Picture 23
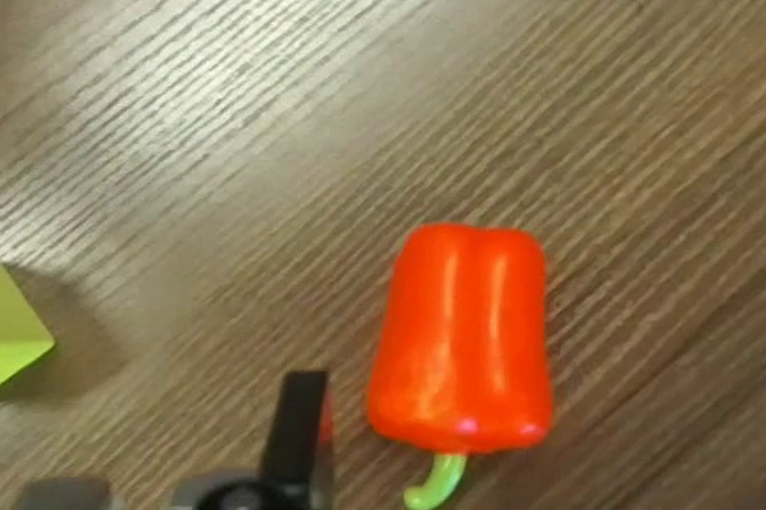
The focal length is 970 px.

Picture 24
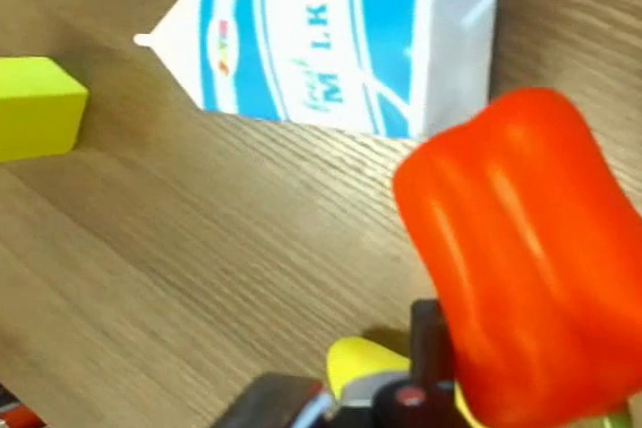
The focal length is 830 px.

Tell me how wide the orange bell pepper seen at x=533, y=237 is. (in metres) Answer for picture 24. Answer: 0.04 metres or so.
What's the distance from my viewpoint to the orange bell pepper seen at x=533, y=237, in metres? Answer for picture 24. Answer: About 0.14 metres from the camera.
